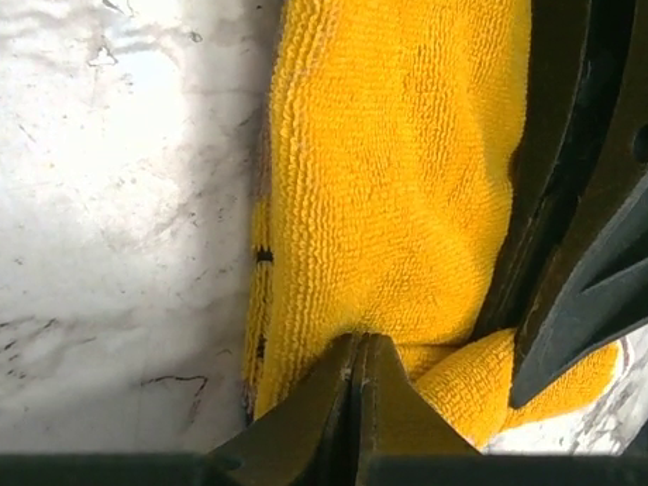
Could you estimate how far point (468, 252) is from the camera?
6.25 inches

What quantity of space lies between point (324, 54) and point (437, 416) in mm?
71

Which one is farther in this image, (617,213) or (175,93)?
(617,213)

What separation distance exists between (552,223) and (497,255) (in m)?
0.02

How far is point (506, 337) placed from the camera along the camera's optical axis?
0.17 m

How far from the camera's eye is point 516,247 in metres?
0.17

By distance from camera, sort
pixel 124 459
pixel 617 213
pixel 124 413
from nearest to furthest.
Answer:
pixel 124 459 < pixel 124 413 < pixel 617 213

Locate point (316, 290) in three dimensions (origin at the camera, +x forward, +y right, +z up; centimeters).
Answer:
(12.8, -0.1, -1.0)

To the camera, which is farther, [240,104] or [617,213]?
[617,213]

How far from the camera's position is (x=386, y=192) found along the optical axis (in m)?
0.14

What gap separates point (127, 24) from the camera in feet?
0.35

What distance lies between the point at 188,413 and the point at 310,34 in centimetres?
8.2

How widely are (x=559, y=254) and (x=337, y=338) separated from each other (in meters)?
0.07

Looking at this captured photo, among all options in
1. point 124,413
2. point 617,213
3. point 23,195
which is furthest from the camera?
point 617,213

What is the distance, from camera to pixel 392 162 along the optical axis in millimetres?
136

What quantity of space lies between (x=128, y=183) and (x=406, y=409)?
62 mm

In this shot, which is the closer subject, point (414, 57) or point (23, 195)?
point (23, 195)

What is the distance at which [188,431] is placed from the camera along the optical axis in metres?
0.14

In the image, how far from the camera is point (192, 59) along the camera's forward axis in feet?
0.38

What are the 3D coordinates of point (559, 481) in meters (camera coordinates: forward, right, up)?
(0.031, 0.013, -0.013)

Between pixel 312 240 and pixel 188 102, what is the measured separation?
0.114 ft

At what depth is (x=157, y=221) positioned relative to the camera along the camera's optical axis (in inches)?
4.65

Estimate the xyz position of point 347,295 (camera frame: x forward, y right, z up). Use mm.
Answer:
(135, 5, -12)
